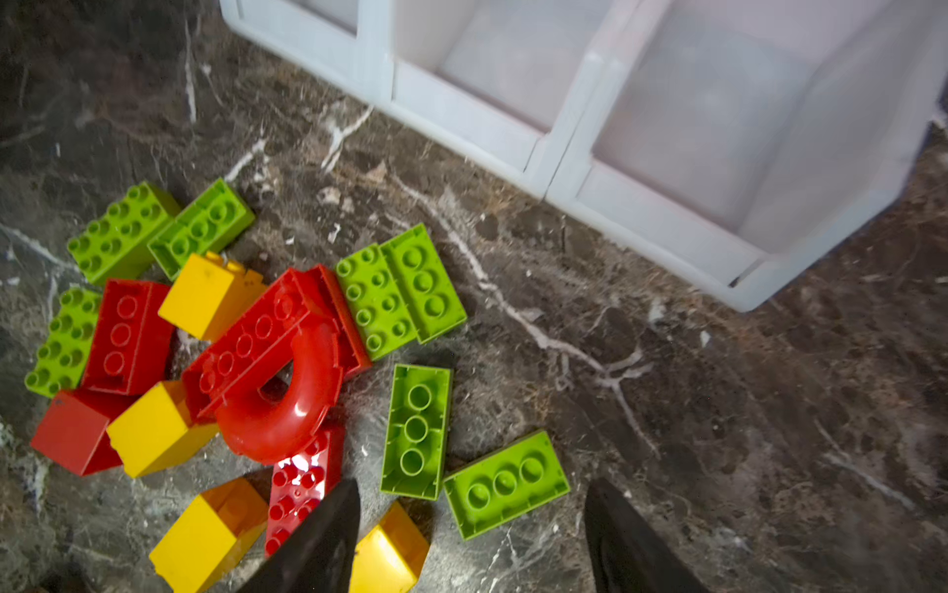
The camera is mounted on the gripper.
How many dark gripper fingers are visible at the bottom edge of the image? Two fingers
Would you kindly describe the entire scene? A number of toy building bricks lie loosely grouped on the left and in the centre of a dark, veined, stone-like surface. White open-fronted containers stand along the top right, and the right-hand part of the surface is largely clear. The dark tips of a gripper extend into view from the bottom.
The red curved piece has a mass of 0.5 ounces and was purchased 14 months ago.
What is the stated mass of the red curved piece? 0.5 ounces
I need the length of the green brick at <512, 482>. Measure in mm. 65mm
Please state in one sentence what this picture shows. The picture shows colourful plastic toy bricks scattered on a dark marbled surface beside white open containers, with two dark gripper fingers at the lower edge.
